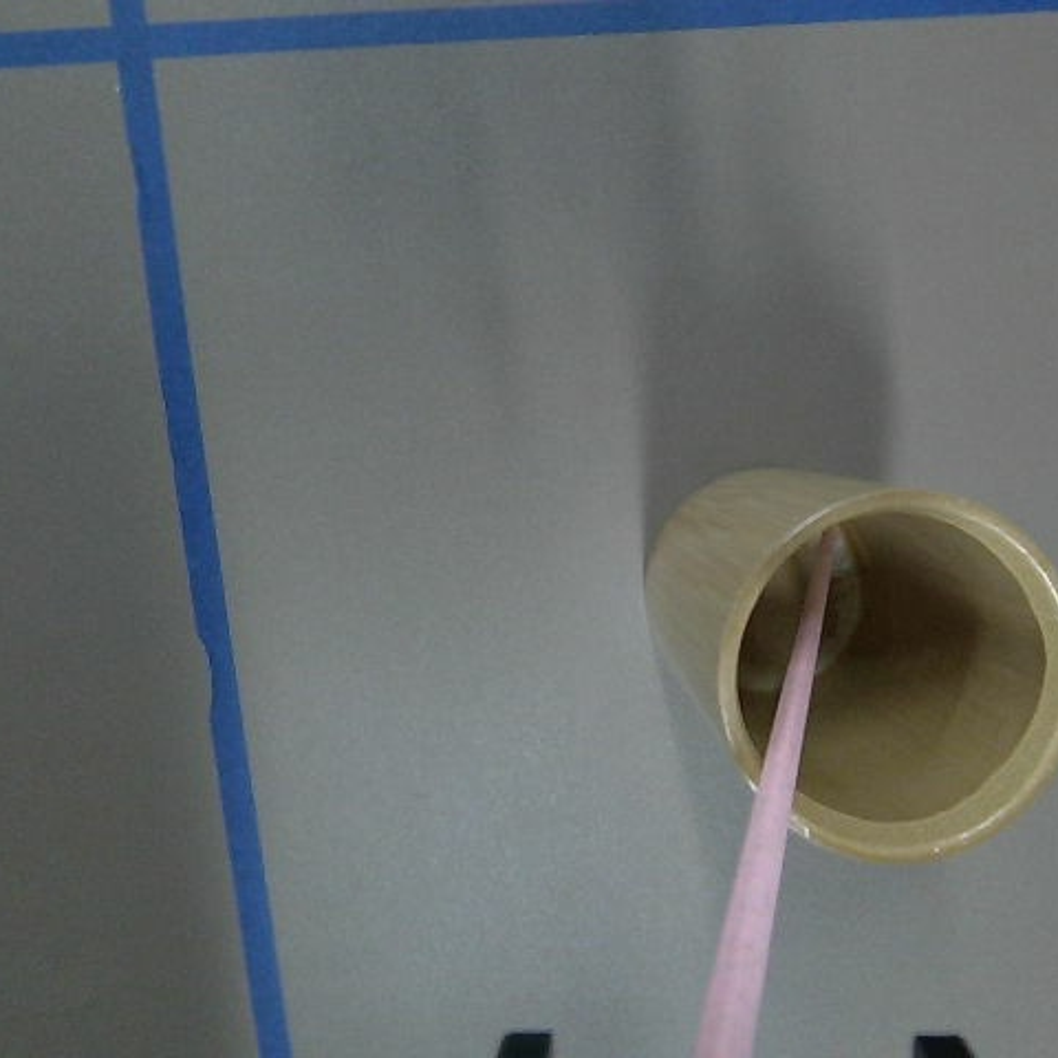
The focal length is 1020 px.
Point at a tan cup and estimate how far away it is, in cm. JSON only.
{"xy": [946, 693], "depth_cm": 26.1}
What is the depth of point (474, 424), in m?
0.325
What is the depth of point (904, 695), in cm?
27.9
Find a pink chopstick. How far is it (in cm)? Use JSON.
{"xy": [741, 959], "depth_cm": 16.2}
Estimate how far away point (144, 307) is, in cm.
30.8
